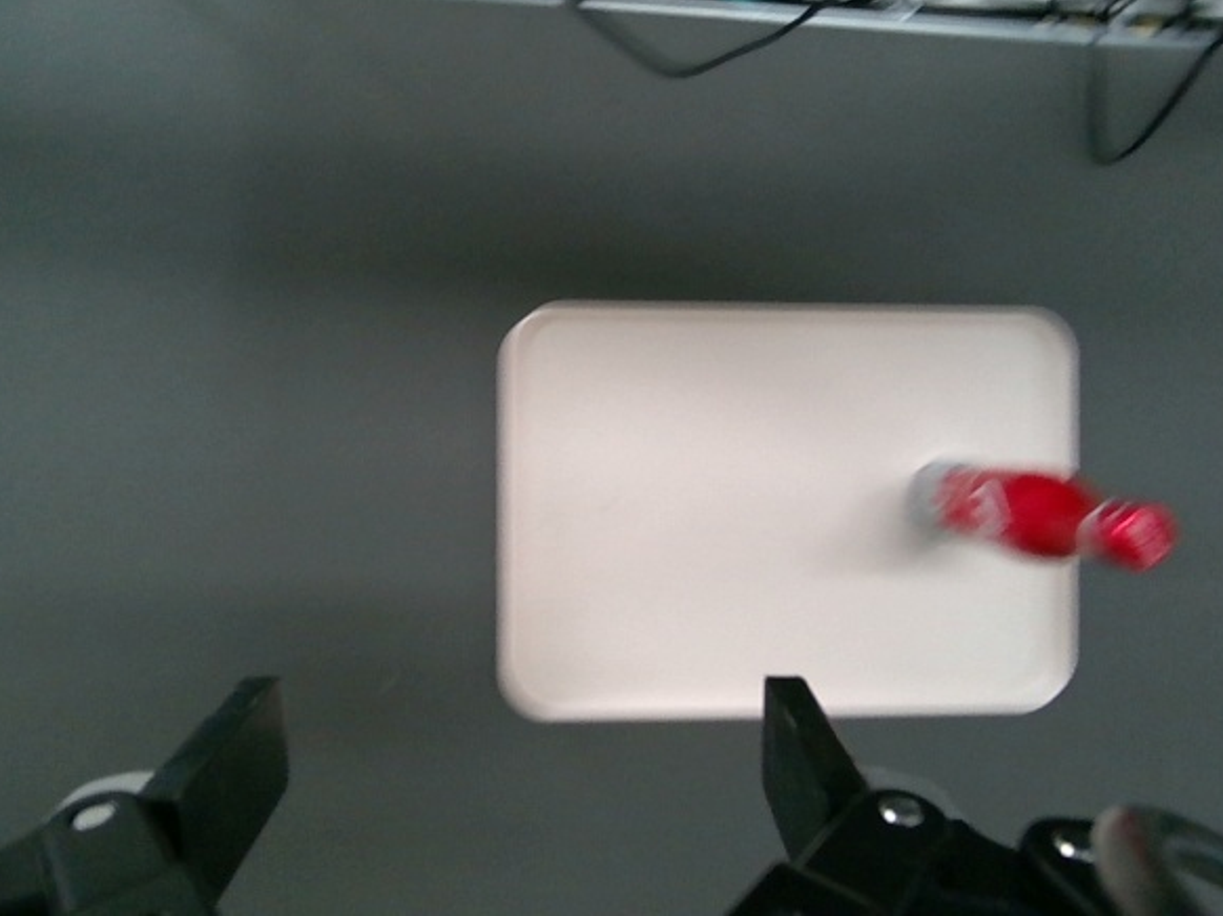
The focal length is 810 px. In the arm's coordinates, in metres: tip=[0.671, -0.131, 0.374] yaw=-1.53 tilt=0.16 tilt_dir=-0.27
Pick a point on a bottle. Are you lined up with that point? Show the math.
Bottle: at (1026, 511)
Spot straight below the gripper: (527, 509)
Offset right in the picture: about 0.271 m
Offset up in the picture: about 0.002 m
Picture right, in the arm's axes = (cos(yaw), sin(yaw)) = (cos(-1.53), sin(-1.53)) = (0.041, -0.999)
Picture up, in the arm's axes = (-sin(yaw), cos(yaw)) = (0.999, 0.041)
Move = offset right * picture right + offset up * picture up = 0.271 * (0.041, -0.999) + 0.002 * (0.999, 0.041) = (0.013, -0.271) m
Goal = tip + move = (0.671, -0.131) + (0.013, -0.271) = (0.684, -0.402) m
Distance to move = sqrt(0.013^2 + (-0.271)^2) = 0.271 m
Lined up (within 0.02 m)? 0.271 >= 0.02, so no
